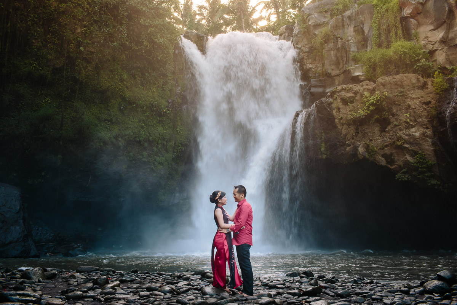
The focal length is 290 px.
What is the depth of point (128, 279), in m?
5.59
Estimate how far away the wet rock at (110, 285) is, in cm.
498.4
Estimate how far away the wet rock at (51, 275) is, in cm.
577.3
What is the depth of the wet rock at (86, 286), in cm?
485.9
